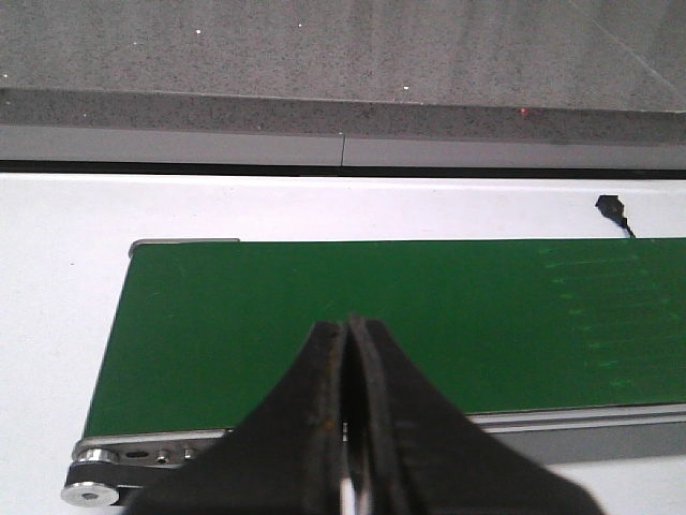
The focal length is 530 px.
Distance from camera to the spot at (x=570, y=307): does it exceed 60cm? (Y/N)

N

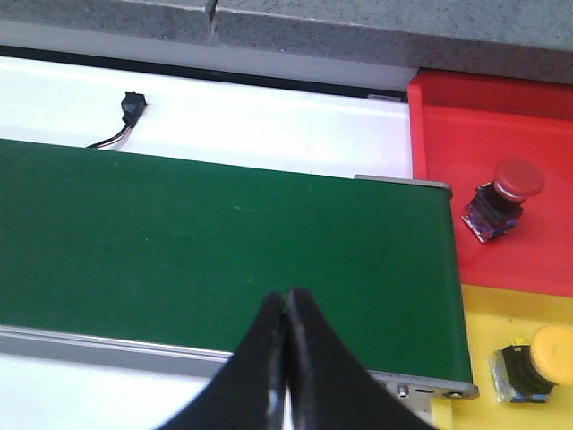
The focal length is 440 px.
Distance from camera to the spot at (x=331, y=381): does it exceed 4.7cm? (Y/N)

Y

